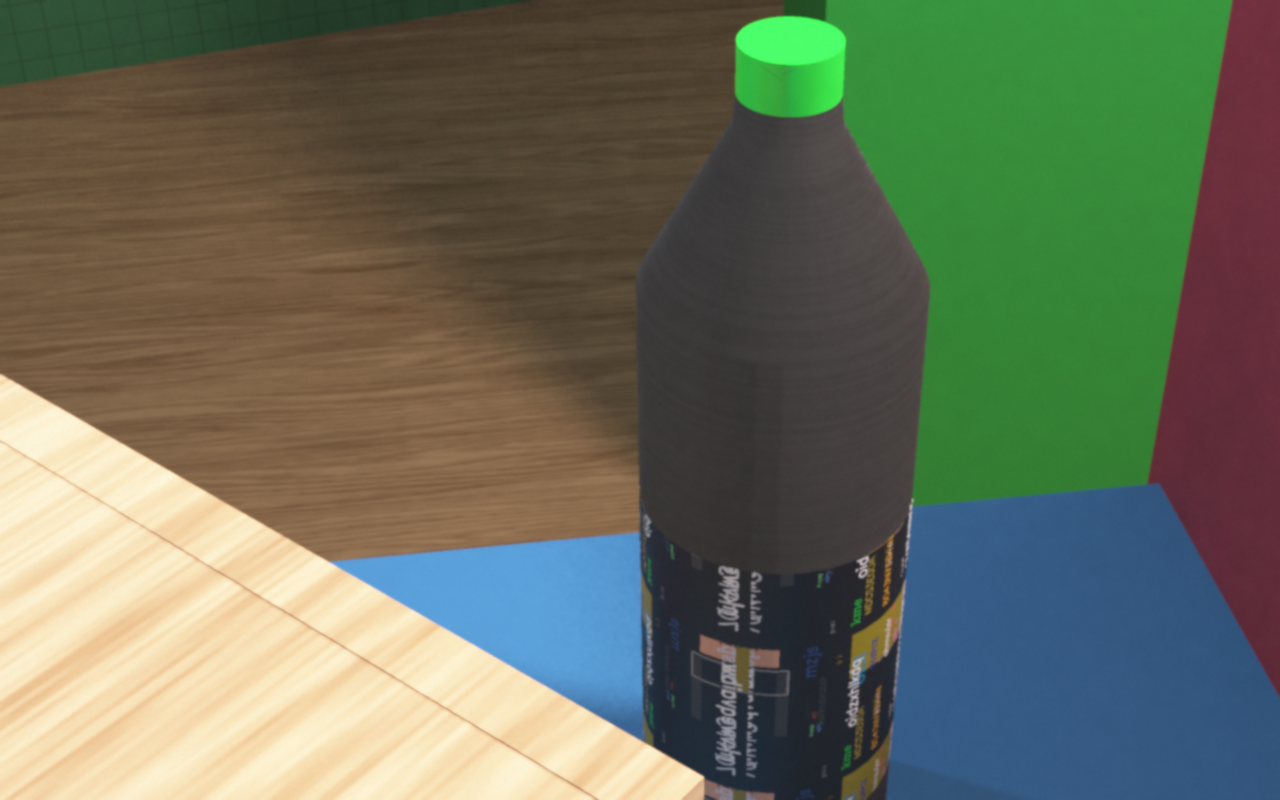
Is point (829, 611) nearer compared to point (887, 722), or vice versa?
point (829, 611)

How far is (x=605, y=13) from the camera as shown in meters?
3.115

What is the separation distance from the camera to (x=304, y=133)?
9.190 feet

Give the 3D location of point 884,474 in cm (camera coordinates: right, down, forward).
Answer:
(7.4, 2.2, 58.9)

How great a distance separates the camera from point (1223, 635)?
0.797 metres

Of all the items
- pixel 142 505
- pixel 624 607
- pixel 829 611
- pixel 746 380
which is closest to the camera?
pixel 142 505

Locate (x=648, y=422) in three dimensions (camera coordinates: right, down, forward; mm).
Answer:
(3, 7, 596)

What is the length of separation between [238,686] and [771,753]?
270mm

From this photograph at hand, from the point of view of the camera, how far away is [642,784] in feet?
1.264

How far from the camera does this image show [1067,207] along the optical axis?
172.5 centimetres

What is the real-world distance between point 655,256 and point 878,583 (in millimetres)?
128

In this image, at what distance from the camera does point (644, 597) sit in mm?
646

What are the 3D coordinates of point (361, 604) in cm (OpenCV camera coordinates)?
(-6.1, 4.5, 42.9)

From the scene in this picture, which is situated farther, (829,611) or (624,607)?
(624,607)

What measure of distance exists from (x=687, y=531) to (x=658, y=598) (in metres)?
0.040

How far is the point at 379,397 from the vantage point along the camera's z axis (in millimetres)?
2273

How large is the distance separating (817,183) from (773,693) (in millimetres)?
174

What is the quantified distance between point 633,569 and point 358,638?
419mm

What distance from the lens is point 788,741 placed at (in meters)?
0.638

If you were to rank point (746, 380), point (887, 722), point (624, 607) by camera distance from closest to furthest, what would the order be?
point (746, 380) → point (887, 722) → point (624, 607)

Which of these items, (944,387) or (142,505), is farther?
(944,387)

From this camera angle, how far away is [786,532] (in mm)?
587

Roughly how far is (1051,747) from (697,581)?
0.211m
